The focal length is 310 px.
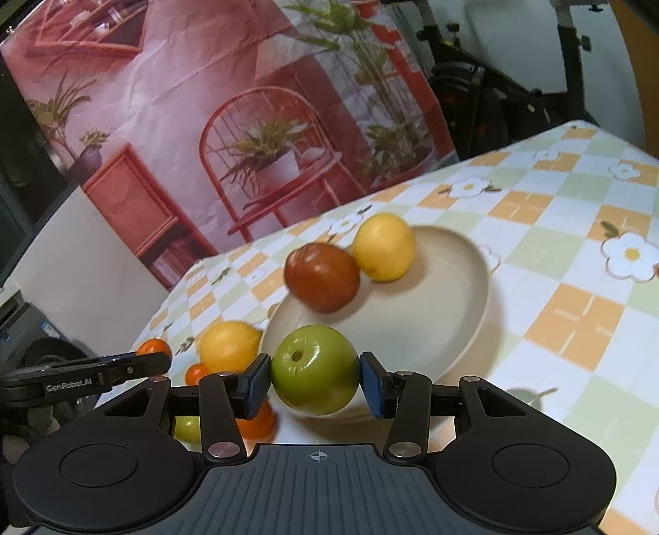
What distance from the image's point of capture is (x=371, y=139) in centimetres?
98.5

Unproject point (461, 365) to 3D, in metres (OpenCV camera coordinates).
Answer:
(0.091, 0.049, 0.172)

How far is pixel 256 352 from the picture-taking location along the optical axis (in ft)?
0.87

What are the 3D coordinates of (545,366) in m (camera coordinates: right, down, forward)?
(0.130, 0.045, 0.135)

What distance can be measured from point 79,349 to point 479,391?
1.45m

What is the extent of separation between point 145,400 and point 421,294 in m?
0.21

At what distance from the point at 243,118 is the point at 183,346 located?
72.1 centimetres

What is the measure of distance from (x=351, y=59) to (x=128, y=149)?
2.589 feet

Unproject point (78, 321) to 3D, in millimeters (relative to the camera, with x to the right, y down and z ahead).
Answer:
(-1058, 151, 1070)

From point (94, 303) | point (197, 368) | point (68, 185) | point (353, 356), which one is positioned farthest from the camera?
point (94, 303)

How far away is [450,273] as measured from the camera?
0.743 ft

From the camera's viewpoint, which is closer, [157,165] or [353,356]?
[353,356]

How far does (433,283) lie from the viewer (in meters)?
0.23

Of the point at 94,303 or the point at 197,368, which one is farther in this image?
the point at 94,303

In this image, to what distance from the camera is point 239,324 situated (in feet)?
0.91

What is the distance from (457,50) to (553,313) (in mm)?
1173

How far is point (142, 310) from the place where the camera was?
1174mm

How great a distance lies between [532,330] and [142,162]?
959mm

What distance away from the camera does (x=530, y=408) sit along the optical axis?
0.208 ft

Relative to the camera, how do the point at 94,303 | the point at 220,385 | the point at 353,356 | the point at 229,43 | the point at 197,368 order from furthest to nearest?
1. the point at 94,303
2. the point at 229,43
3. the point at 197,368
4. the point at 353,356
5. the point at 220,385

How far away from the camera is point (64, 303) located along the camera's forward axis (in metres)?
1.02

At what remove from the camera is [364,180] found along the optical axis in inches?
40.70

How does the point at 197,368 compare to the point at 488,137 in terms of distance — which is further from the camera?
the point at 488,137
